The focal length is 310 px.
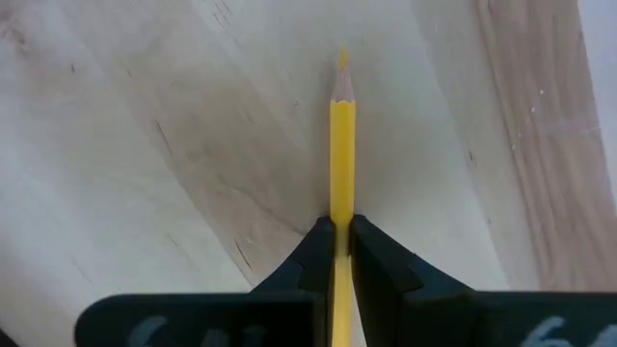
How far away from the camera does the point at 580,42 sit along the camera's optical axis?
9.0 cm

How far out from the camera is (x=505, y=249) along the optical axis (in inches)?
4.36

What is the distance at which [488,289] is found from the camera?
116mm

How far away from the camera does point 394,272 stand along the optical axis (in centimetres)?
6.6

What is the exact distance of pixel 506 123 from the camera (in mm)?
97

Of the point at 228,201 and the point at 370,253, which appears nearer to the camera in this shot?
the point at 370,253

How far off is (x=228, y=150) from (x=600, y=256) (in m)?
0.136

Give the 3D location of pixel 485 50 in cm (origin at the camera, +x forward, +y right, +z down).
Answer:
(9.0, 5.1, -3.7)

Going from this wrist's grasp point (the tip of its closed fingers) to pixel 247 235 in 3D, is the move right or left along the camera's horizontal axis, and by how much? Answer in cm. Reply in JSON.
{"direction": "left", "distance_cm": 3.2}

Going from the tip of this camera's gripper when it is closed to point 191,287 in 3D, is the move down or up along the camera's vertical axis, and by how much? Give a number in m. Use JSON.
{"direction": "down", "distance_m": 0.022}

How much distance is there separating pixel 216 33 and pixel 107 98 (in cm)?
3.9

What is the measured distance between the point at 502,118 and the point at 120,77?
0.117 metres

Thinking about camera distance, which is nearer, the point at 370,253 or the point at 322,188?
the point at 370,253

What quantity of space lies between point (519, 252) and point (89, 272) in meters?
0.156

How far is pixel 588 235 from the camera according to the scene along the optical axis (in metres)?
0.109

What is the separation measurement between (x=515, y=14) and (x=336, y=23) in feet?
0.166

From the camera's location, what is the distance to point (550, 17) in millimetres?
88

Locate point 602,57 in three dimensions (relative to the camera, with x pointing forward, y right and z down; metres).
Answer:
(0.091, 0.085, -0.035)

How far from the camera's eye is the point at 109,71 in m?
0.091

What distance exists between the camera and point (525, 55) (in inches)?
3.58

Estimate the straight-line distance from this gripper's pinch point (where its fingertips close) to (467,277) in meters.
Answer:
0.051

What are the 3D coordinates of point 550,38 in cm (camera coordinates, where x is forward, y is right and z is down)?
(8.9, 6.9, -4.0)

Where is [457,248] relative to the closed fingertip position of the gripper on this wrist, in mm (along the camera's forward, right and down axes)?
(1, 42, 6)
